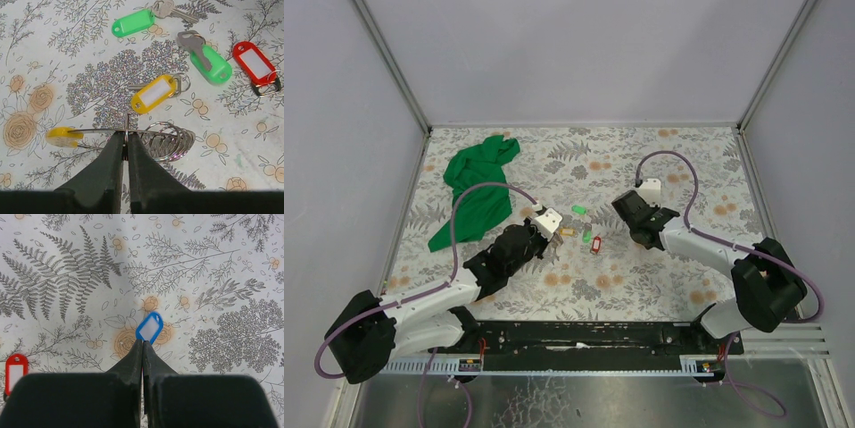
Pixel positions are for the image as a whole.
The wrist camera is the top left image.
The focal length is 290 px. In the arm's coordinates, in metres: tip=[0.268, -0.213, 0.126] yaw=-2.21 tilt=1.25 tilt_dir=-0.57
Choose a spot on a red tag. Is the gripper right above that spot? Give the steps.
Red tag: at (254, 61)
Where the gripper would land: (153, 168)
Gap right in the picture ~ 0.097 m
Gap up in the picture ~ 0.092 m
Picture right, in the arm's axes = (cos(yaw), sin(yaw)) = (cos(-2.21), sin(-2.21)) = (-0.597, -0.803)
Picture up, in the arm's axes = (-sin(yaw), cos(yaw)) = (0.803, -0.597)
Move = gap right * picture right + gap up * picture up = 0.097 * (-0.597, -0.803) + 0.092 * (0.803, -0.597) = (0.016, -0.133) m
New position = tip + move = (0.268, -0.213) + (0.016, -0.133) = (0.284, -0.346) m
Distance to move = sqrt(0.016**2 + (-0.133)**2) = 0.134 m
Lined up (within 0.02 m)? 0.134 >= 0.02, so no
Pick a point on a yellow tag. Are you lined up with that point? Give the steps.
Yellow tag: at (153, 93)
Where the gripper would land: (153, 168)
Gap right in the picture ~ 0.003 m
Gap up in the picture ~ 0.070 m
Picture right, in the arm's axes = (cos(yaw), sin(yaw)) = (cos(-2.21), sin(-2.21)) = (-0.597, -0.803)
Picture up, in the arm's axes = (-sin(yaw), cos(yaw)) = (0.803, -0.597)
Move = gap right * picture right + gap up * picture up = 0.003 * (-0.597, -0.803) + 0.070 * (0.803, -0.597) = (0.054, -0.044) m
New position = tip + move = (0.268, -0.213) + (0.054, -0.044) = (0.322, -0.257) m
Distance to move = sqrt(0.054**2 + (-0.044)**2) = 0.070 m
Lined up (within 0.02 m)? 0.070 >= 0.02, so no
